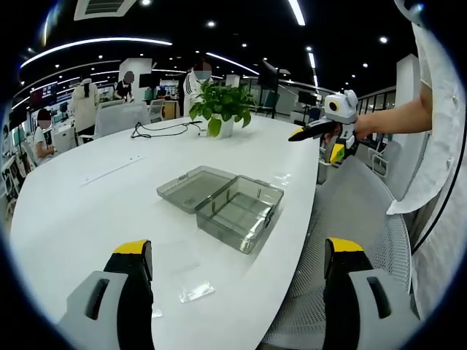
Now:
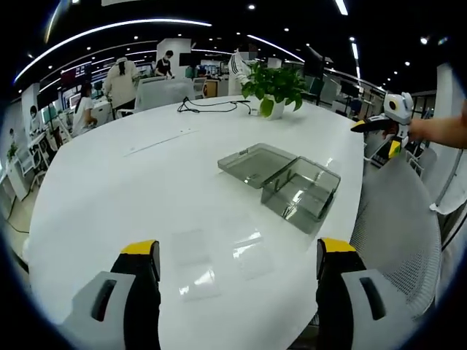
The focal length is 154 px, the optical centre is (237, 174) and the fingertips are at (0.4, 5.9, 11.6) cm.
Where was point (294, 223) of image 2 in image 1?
[232, 244]
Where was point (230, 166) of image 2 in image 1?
[169, 193]
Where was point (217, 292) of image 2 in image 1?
[162, 316]
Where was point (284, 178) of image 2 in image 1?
[223, 199]
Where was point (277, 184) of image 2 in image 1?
[214, 206]
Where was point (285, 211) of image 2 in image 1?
[223, 234]
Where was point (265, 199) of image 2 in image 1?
[201, 223]
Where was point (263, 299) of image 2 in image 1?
[206, 322]
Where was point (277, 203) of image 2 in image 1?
[214, 226]
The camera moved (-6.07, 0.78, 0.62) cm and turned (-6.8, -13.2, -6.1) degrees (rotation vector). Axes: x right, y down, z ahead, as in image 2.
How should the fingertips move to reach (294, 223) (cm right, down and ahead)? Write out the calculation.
Match in image 1: (232, 244)
Lens distortion: too large to triangulate
Depth ~ 23.7 cm
Right of the camera ~ 9.6 cm
Down from the camera ~ 8.3 cm
From the fingertips = (right, down, depth) - fingertips = (9.6, 8.3, 23.7) - (0.4, 5.9, 11.6) = (9.2, 2.4, 12.1) cm
Between the fingers? no
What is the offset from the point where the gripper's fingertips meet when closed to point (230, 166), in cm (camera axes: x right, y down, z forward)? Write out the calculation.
Match in image 1: (169, 193)
Lens distortion: too large to triangulate
Depth ~ 32.3 cm
Right of the camera = (x - centre x) * depth / focal length = (230 - 237) * 32.3 / 154 = -1.5 cm
Down from the camera = (y - centre y) * depth / focal length = (166 - 174) * 32.3 / 154 = -1.7 cm
From the fingertips = (right, down, depth) - fingertips = (-1.5, -1.7, 32.3) - (0.4, 5.9, 11.6) = (-1.9, -7.6, 20.7) cm
Between the fingers? no
